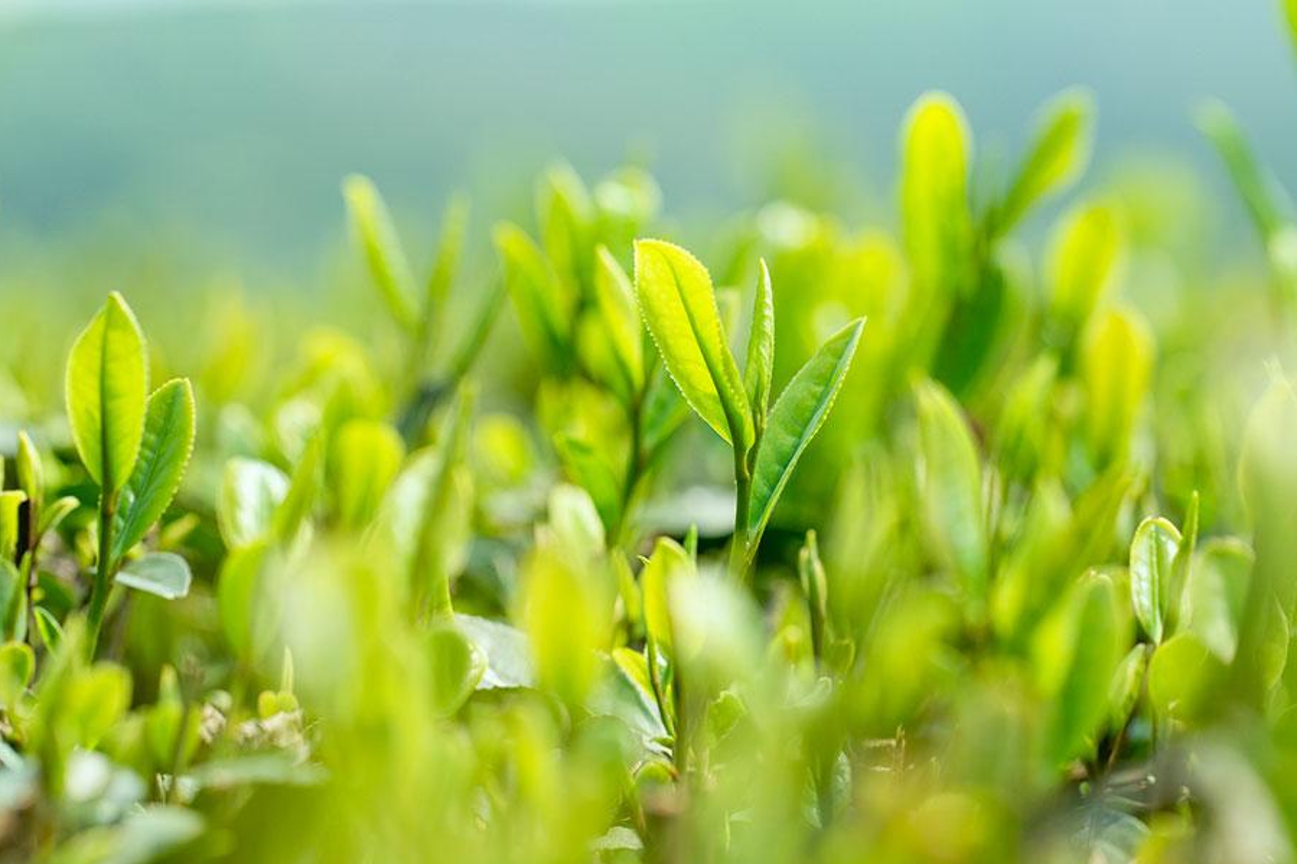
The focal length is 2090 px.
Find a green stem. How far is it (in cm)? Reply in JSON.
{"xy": [101, 570], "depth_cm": 27.9}
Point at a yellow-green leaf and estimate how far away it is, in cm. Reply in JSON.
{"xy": [798, 423], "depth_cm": 27.1}
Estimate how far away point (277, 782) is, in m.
0.25
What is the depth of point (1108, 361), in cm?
36.6
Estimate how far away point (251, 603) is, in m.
0.28
